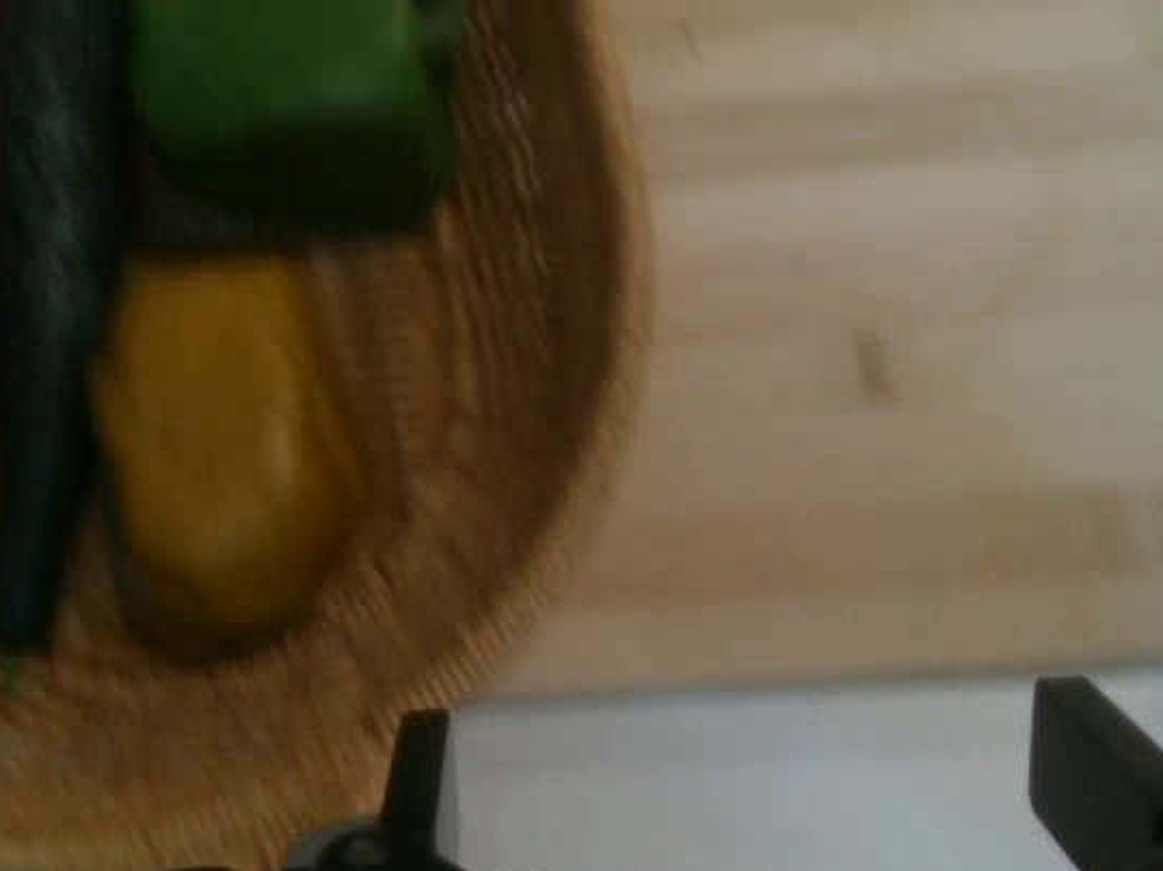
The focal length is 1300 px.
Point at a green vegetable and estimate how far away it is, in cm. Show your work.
Position in the image: (301, 113)
Edge pixels: (139, 115), (450, 115)
Size in pixels = 450 - 139 = 311 px
Physical size: about 7.8 cm
Distance = focal length * physical size / size in pixels = 1300 * 7.8 / 311 = 32.6 cm
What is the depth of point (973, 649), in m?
0.33
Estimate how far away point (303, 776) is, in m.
0.31
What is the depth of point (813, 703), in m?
0.33
